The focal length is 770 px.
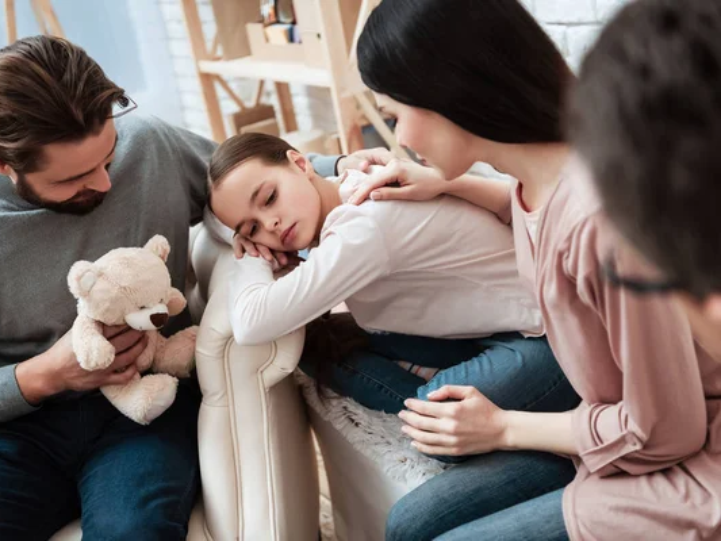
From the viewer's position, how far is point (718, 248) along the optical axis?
389 mm

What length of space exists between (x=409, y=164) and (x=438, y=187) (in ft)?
0.20

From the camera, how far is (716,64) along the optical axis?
0.38 m

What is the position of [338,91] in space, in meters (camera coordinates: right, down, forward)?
(-0.06, -0.49, 2.09)

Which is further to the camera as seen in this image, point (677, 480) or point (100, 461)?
point (100, 461)

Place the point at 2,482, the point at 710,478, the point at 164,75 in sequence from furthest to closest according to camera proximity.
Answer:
the point at 164,75 → the point at 2,482 → the point at 710,478

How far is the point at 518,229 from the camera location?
104 cm

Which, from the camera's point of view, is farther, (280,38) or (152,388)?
(280,38)

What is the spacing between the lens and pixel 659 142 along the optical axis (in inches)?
15.3

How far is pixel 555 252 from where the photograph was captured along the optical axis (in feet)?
2.71

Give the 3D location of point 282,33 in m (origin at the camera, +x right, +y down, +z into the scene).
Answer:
(-0.24, -0.73, 2.36)

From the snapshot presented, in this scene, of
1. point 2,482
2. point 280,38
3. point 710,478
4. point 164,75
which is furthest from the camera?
point 164,75

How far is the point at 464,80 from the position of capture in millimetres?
898

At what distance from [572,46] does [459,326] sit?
32.1 inches

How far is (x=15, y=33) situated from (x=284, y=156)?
1681 millimetres

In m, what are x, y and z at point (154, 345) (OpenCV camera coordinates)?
(-0.35, 0.13, 1.30)

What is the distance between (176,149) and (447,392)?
2.32 feet

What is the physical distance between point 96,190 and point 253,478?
0.53 m

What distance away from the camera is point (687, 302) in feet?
1.44

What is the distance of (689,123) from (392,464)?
0.88 meters

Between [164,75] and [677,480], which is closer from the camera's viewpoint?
[677,480]

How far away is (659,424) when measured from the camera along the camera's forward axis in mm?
811

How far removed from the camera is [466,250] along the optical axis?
1158 millimetres
